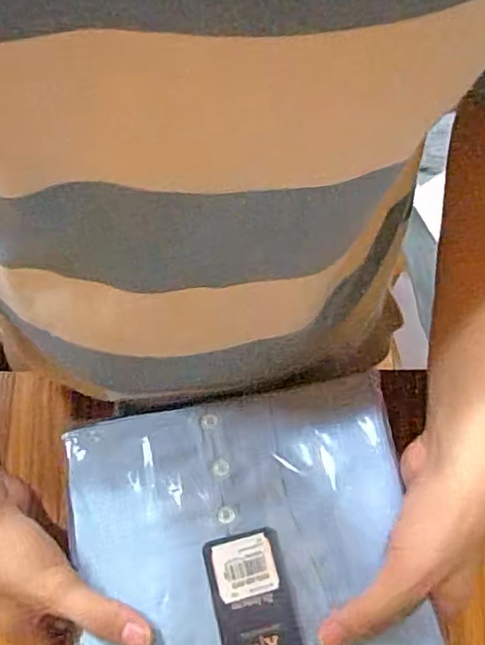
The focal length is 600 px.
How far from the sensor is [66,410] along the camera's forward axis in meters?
0.510

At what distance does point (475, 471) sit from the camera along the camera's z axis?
0.328 meters

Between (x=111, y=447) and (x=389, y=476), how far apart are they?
179 mm

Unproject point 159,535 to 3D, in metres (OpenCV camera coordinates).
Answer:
(-0.052, 0.132, 0.372)

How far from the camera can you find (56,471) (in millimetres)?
492

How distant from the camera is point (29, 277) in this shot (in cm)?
30.6

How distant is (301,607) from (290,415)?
0.378 feet

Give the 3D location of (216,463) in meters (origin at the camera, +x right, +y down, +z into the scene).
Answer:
(-0.016, 0.090, 0.383)

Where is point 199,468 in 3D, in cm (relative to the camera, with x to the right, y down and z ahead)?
(-2.7, 9.4, 38.6)

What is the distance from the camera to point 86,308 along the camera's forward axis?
1.029ft

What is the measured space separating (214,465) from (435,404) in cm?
14.4

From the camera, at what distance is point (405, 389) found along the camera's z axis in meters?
0.503

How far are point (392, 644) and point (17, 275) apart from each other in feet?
0.955

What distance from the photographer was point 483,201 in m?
0.347

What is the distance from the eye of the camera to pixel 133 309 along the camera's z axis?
11.95 inches

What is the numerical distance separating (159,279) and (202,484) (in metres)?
0.150

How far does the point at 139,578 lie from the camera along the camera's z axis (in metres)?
0.364
